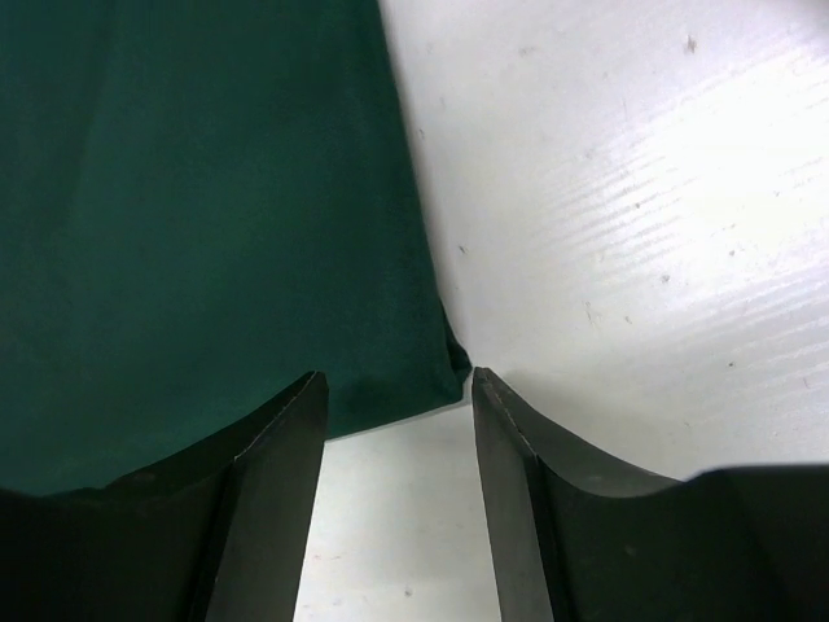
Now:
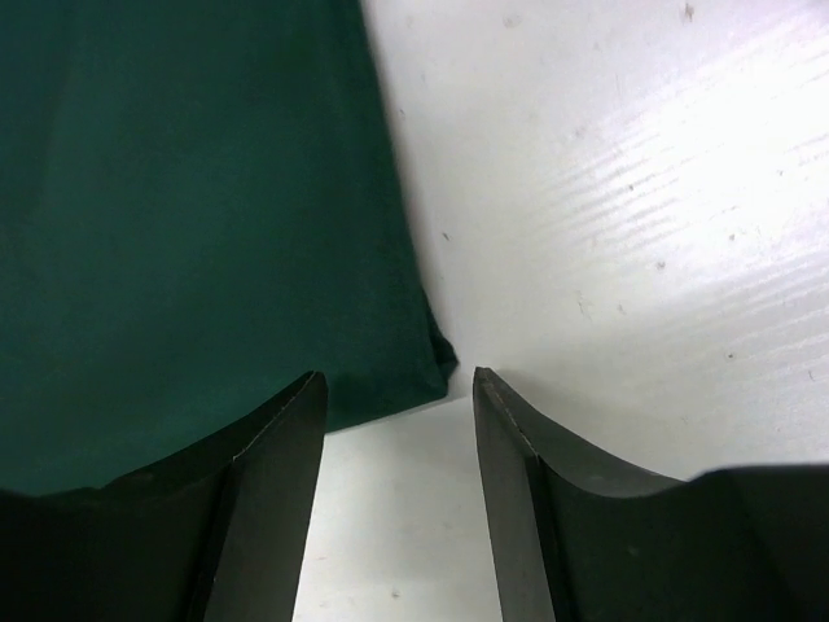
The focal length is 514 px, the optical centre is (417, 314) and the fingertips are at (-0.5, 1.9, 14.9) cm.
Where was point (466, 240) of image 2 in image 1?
[481, 253]
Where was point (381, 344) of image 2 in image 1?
[400, 350]
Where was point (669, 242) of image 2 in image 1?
[672, 257]
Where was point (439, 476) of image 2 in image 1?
[454, 477]
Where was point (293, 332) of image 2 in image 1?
[315, 338]
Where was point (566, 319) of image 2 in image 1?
[576, 328]
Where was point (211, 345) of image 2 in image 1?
[234, 350]
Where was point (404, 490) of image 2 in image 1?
[420, 491]
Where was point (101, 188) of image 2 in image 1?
[132, 200]
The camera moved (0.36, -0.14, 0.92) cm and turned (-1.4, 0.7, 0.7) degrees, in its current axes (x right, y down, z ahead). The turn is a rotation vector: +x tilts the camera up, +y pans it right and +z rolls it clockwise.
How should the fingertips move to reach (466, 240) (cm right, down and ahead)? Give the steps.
Match in image 1: (481, 253)
Lens distortion: small
Without the rotation = (481, 253) rotated by (1.4, -0.7, -0.7) degrees = (474, 240)
Disparity in x = 474 - 466 = 8 px, too small to triangulate
Depth ~ 15.6 cm
Right of the camera = (x - centre x) * depth / focal length = (466 - 417) * 15.6 / 514 = 1.5 cm
Down from the camera = (y - centre y) * depth / focal length = (240 - 314) * 15.6 / 514 = -2.2 cm
Offset = (right, down, depth) - fingertips = (1.5, -2.2, 15.6) - (-0.5, 1.9, 14.9) = (2.0, -4.1, 0.7) cm
Between the fingers? no
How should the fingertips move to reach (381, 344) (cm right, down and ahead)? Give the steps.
Match in image 1: (400, 350)
Lens distortion: small
Without the rotation = (400, 350) rotated by (1.4, -0.7, -0.7) degrees = (394, 338)
Disparity in x = 394 - 381 = 13 px
Pixels from centre = 394 - 417 = -23 px
Depth = (focal length * move right - pixels from centre * move ahead) / disparity = (514 * 0.36 - (-23) * 0.92) / 13 = (185.04 - (-21.16)) / 13 = 206.2 / 13 = 15.9 cm
Right of the camera = (x - centre x) * depth / focal length = (381 - 417) * 15.9 / 514 = -1.1 cm
Down from the camera = (y - centre y) * depth / focal length = (344 - 314) * 15.9 / 514 = 0.9 cm
Offset = (right, down, depth) - fingertips = (-1.1, 0.9, 15.9) - (-0.5, 1.9, 14.9) = (-0.6, -1.0, 1.0) cm
Between the fingers? maybe
